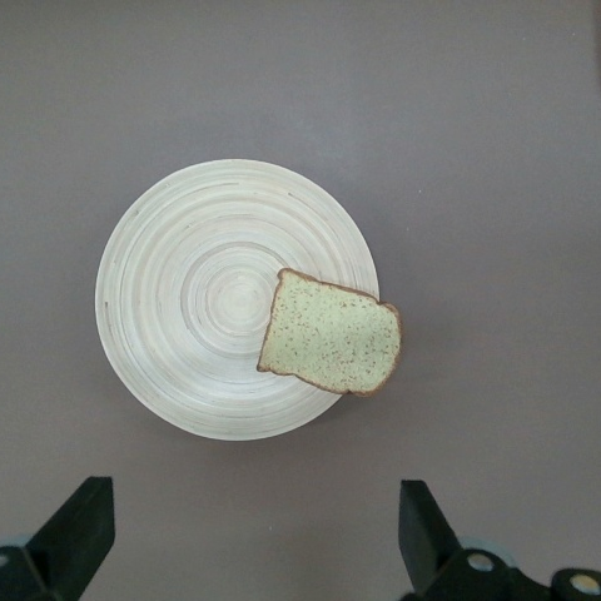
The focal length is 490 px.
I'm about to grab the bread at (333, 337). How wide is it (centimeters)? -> Approximately 13.8 cm.
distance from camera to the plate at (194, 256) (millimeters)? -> Close to 527 mm.
